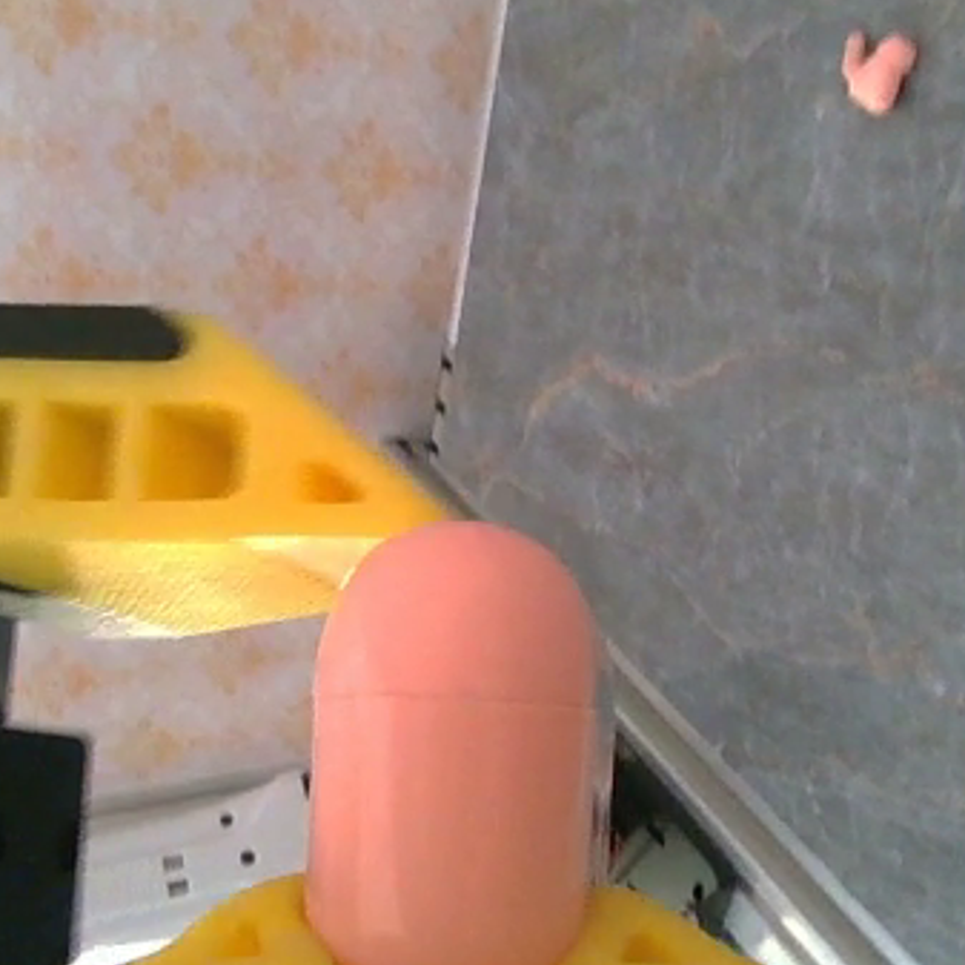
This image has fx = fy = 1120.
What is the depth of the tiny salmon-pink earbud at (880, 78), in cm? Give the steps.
True size ≈ 2.3 cm
Edge pixels: (880, 41), (880, 115)
Size in pixels = 115 - 41 = 74 px
Distance from the camera = focal length * true size / size in pixels = 1120 * 2.3 / 74 = 34.8 cm
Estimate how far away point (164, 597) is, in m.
0.130
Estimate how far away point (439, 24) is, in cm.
66.1
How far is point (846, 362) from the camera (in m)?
0.394
